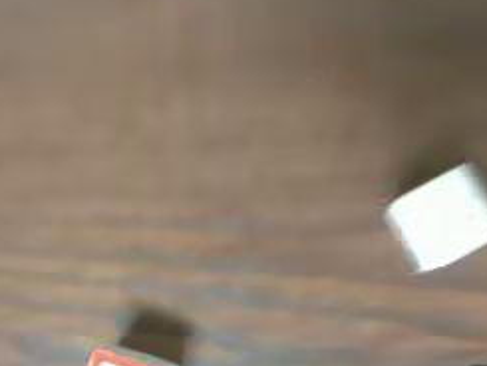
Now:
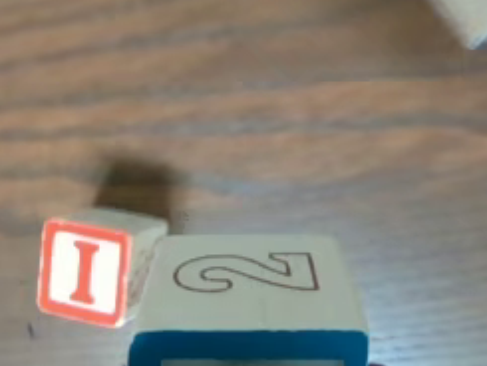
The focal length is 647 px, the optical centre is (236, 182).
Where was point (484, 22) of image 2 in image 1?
[439, 258]
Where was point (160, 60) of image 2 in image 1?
[194, 239]
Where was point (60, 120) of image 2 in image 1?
[103, 271]
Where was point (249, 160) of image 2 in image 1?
[252, 326]
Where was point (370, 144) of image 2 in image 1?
[346, 327]
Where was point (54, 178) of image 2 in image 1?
[88, 317]
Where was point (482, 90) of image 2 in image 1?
[428, 300]
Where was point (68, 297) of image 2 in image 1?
out of view
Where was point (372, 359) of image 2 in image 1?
out of view
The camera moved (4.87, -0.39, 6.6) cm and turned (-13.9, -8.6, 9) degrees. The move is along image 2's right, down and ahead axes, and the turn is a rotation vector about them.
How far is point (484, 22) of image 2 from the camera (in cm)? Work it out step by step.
Same point in image 1: (439, 258)
Lens distortion: small
With the camera's turn undone = (439, 258) rotated by (13.9, 8.6, -9) degrees = (551, 57)
Parallax in x = 551 - 484 = 67 px
Pixels from centre = 551 - 236 = 315 px
Depth = (focal length * move right - pixels from centre * move ahead) / parallax = (647 * 4.87 - 315 * 6.6) / 67 = (3150.89 - 2079) / 67 = 1071.89 / 67 = 16.0 cm
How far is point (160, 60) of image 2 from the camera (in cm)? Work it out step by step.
Same point in image 1: (194, 239)
Lens distortion: small
With the camera's turn undone = (194, 239) rotated by (13.9, 8.6, -9) degrees = (288, 80)
Parallax in x = 288 - 160 = 128 px
Pixels from centre = 288 - 236 = 52 px
Depth = (focal length * move right - pixels from centre * move ahead) / parallax = (647 * 4.87 - 52 * 6.6) / 128 = (3150.89 - 343.2) / 128 = 2807.69 / 128 = 21.9 cm
